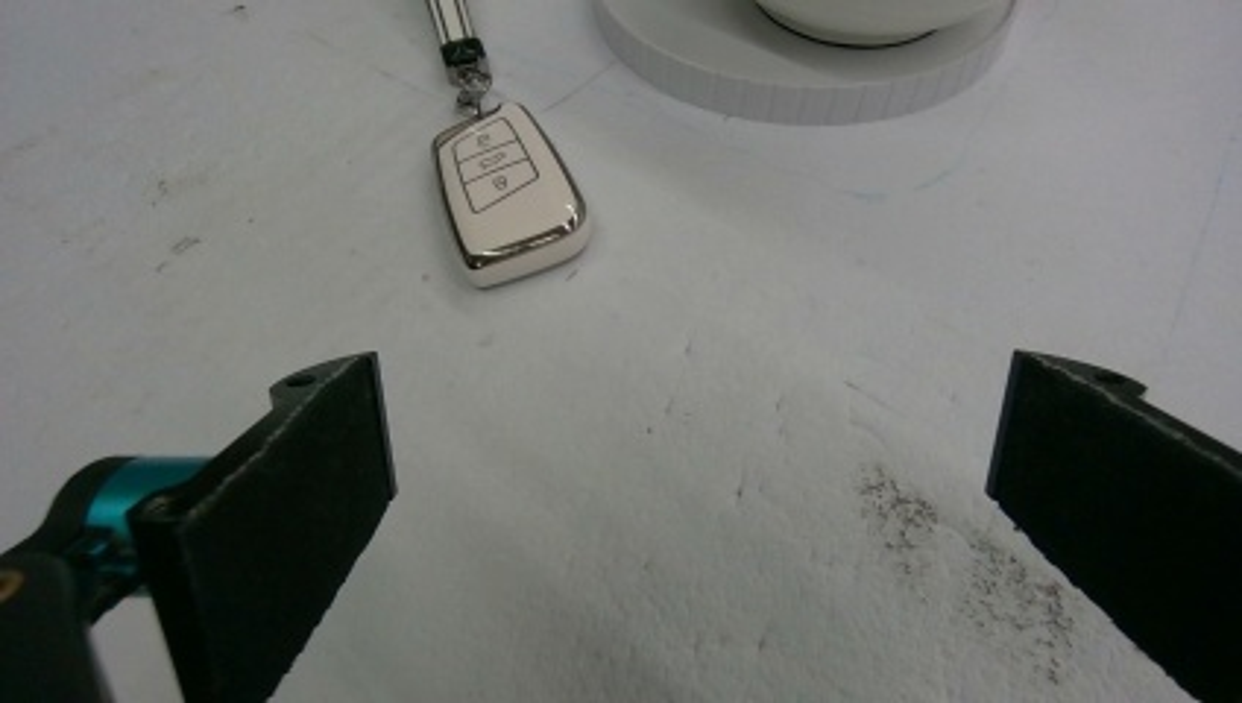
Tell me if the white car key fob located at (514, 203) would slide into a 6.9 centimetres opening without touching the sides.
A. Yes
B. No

A. Yes

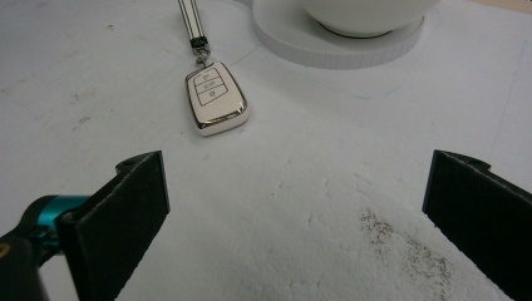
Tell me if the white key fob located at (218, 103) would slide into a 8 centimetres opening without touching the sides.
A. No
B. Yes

B. Yes

